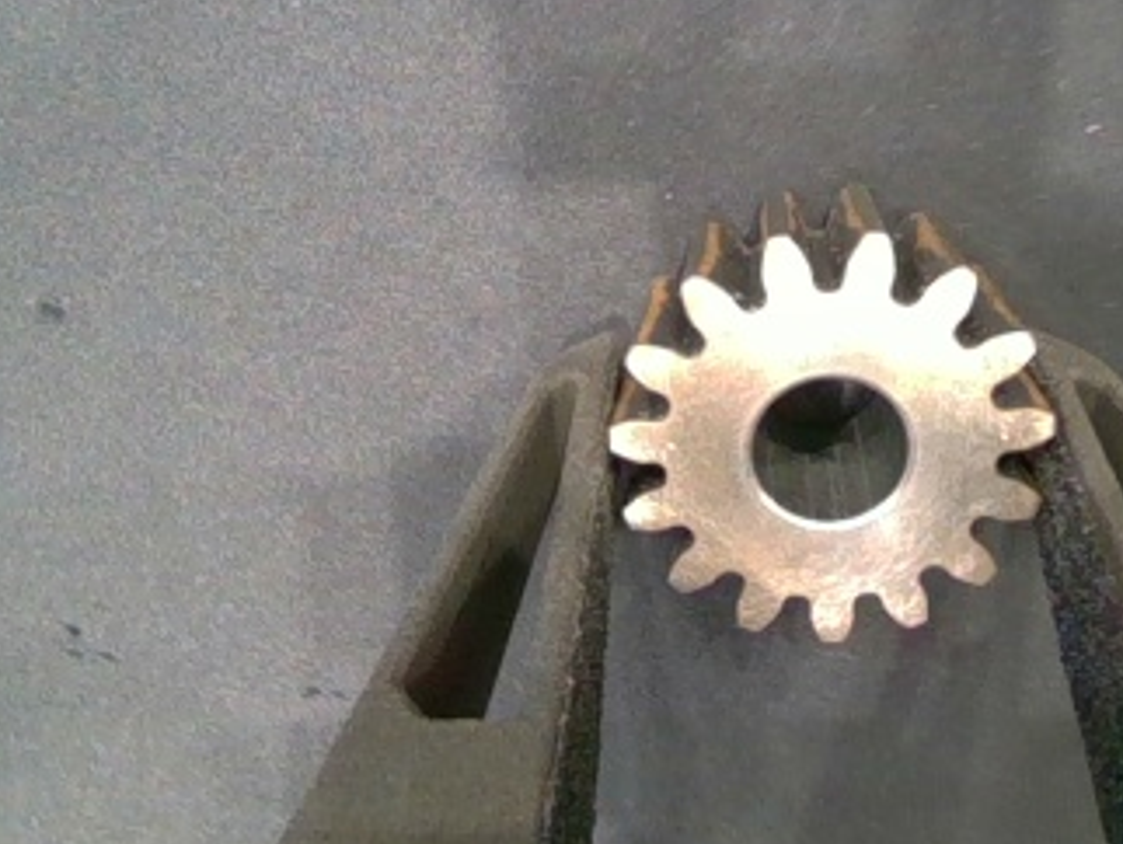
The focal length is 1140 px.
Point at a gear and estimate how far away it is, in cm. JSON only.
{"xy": [852, 336], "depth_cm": 10.3}
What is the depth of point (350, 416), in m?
0.14
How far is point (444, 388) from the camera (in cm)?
13.4
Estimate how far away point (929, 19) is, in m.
0.12
